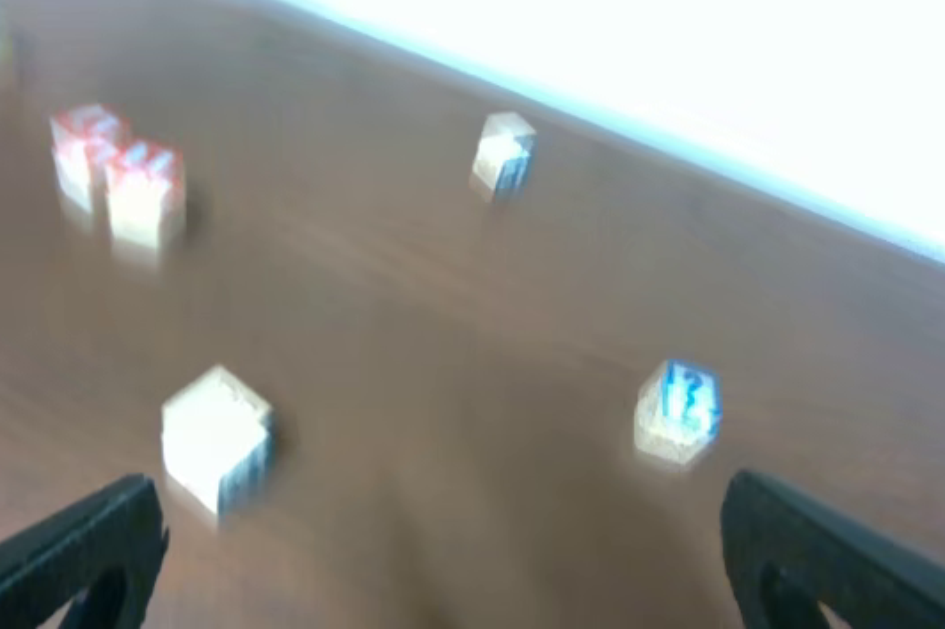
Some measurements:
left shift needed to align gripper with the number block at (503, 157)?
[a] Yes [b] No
b
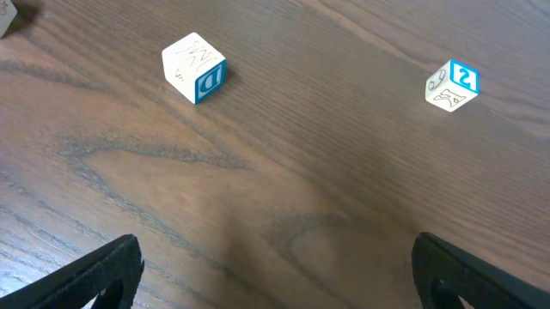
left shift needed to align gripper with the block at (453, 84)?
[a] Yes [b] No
b
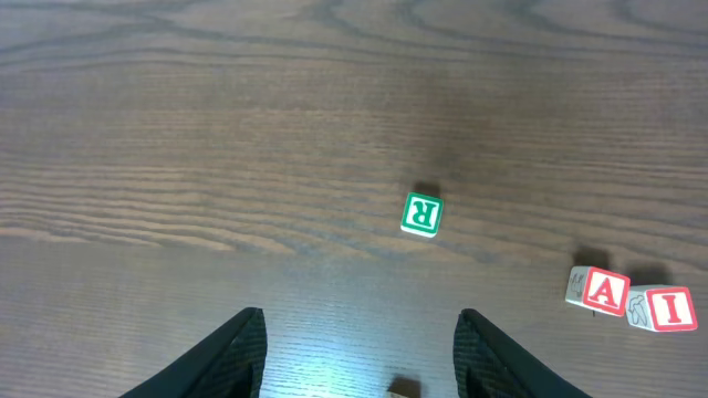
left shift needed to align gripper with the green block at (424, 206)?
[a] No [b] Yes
a
